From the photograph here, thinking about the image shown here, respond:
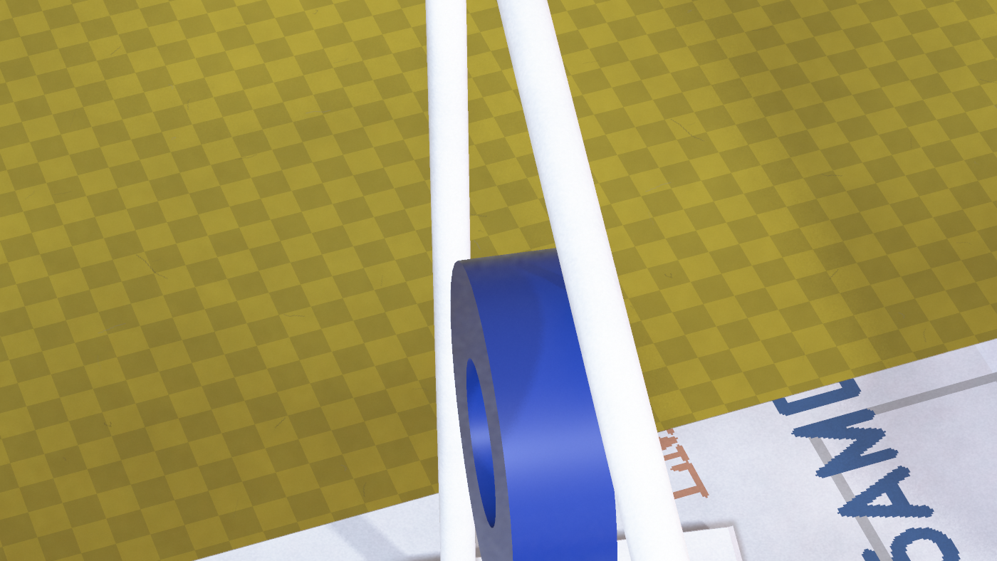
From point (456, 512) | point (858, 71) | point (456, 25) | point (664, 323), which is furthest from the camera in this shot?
point (858, 71)

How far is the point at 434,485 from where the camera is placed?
2006 millimetres

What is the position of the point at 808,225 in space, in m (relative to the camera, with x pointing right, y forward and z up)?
(0.189, 2.156, 0.034)

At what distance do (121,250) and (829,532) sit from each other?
1.189 m

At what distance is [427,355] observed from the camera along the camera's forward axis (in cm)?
207.9

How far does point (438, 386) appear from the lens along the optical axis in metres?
0.909

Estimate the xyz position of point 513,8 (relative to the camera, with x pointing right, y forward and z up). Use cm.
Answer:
(0.3, 66.8, 5.1)

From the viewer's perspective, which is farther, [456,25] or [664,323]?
[664,323]

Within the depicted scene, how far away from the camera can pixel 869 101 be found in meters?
2.236

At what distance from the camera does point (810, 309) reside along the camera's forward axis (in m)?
2.104

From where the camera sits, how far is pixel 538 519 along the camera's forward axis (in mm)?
627

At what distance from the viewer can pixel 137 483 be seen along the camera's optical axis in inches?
79.09

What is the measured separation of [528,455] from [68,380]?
1.465 metres

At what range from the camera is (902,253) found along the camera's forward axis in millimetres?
2138

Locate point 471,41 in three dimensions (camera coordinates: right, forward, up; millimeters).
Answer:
(-18, 2279, 154)

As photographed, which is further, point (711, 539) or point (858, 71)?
point (858, 71)

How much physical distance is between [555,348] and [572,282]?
0.056 feet

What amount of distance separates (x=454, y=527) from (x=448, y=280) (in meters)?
0.093

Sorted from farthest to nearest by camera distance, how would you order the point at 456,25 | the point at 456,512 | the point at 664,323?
the point at 664,323
the point at 456,512
the point at 456,25

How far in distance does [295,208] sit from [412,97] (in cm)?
12.3

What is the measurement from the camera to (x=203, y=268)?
6.995 ft

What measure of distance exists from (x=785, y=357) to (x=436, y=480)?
0.226 metres

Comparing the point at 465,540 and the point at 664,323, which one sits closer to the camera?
the point at 465,540
